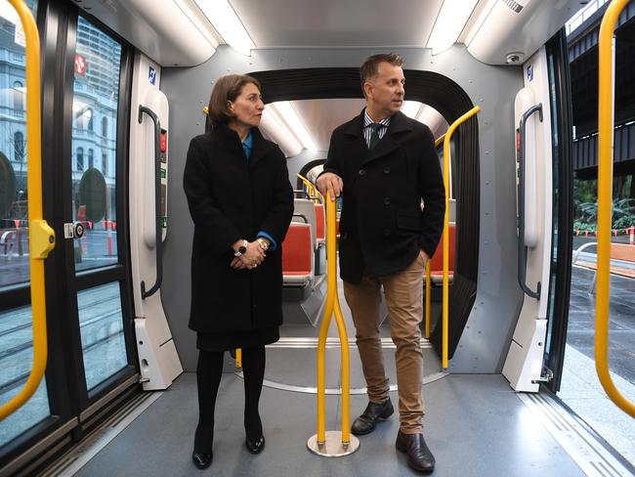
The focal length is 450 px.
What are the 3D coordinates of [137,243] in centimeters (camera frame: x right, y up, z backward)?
(-120, -4, -296)

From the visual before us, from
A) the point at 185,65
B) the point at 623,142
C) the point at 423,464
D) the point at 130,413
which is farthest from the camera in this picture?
the point at 623,142

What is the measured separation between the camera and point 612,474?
199cm

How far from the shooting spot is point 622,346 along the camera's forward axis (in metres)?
4.34

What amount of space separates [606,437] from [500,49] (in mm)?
2361

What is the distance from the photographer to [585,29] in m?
9.18

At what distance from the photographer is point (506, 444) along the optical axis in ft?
7.49

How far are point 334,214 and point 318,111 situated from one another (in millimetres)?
4941

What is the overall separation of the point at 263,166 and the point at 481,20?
5.75 feet

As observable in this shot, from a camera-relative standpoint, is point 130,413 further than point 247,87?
Yes

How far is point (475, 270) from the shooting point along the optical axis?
3.30m

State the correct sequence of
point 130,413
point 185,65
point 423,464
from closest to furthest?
point 423,464 → point 130,413 → point 185,65

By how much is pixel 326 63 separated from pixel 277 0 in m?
0.72

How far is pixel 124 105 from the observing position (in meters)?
2.89

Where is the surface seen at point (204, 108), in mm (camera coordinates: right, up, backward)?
(-801, 919, -3168)

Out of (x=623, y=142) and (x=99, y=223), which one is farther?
(x=623, y=142)

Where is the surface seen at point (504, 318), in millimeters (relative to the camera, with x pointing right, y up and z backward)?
(1357, -577, -3236)

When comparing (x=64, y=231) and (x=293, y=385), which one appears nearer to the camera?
(x=64, y=231)

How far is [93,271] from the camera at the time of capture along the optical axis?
2619 millimetres

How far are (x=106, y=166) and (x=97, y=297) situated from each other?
826 mm

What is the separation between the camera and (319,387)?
212cm

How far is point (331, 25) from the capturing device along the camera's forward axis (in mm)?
2922

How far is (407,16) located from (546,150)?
1218mm
